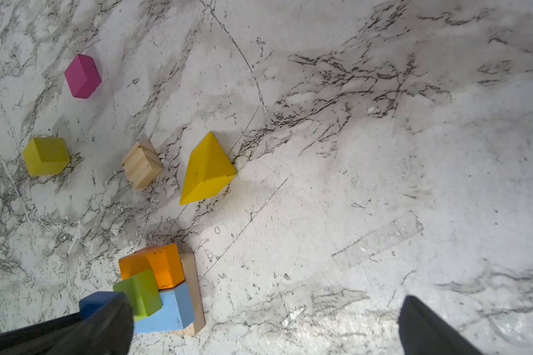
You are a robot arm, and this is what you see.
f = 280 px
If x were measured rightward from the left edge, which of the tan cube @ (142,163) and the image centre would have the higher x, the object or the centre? The centre
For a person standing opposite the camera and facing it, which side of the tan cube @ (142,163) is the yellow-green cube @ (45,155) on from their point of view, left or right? Right
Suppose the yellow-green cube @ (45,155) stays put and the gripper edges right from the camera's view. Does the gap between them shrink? No
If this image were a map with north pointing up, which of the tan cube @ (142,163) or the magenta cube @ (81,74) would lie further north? The magenta cube
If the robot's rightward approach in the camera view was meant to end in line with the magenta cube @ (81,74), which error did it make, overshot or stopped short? Overshot
